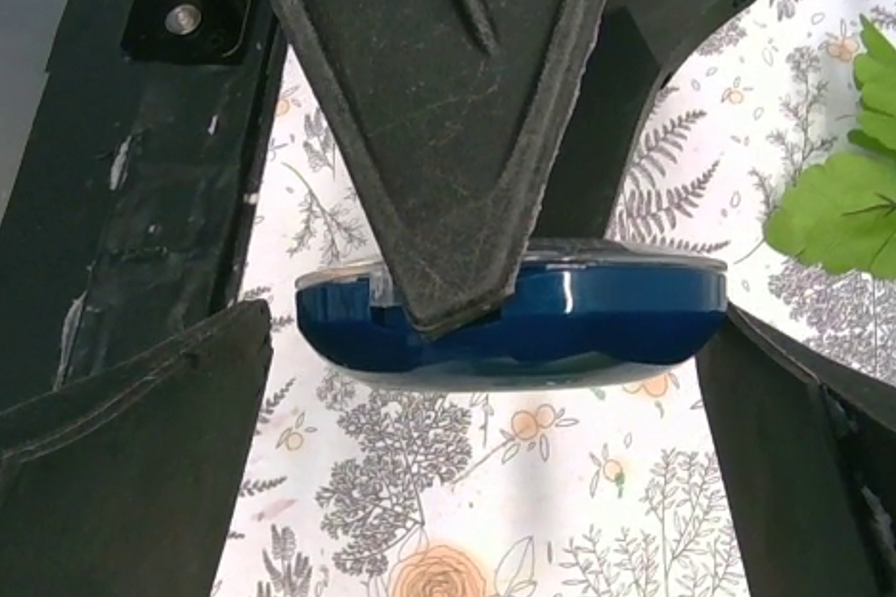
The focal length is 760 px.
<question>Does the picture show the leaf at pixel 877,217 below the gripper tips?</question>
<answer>No</answer>
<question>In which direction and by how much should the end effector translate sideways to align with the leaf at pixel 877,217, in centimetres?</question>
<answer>18.2 centimetres to the right</answer>
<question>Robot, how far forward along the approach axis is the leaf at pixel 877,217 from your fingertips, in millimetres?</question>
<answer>Approx. 145 millimetres</answer>
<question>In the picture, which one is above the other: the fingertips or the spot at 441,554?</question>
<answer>The fingertips</answer>
